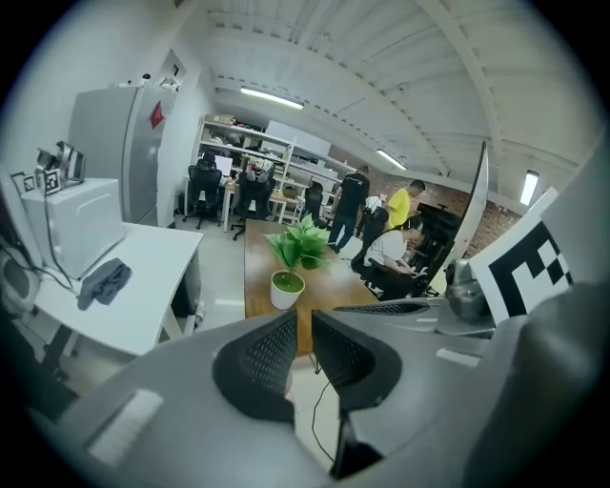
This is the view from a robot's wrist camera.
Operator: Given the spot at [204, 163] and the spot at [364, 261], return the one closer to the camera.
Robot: the spot at [364, 261]
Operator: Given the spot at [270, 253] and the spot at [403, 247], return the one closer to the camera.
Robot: the spot at [270, 253]
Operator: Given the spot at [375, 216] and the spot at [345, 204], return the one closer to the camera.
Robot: the spot at [375, 216]
